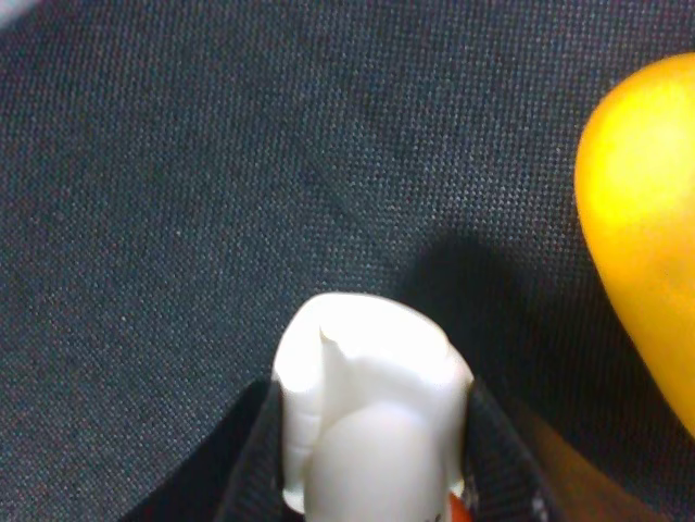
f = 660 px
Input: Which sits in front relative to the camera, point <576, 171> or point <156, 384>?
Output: point <576, 171>
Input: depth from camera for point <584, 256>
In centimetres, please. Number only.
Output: 16.9
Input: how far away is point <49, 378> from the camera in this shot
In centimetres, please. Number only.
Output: 17.8
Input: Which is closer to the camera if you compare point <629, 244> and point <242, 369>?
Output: point <629, 244>
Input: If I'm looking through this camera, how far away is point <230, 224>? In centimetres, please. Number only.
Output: 17.4
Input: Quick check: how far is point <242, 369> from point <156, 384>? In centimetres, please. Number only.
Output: 2.3
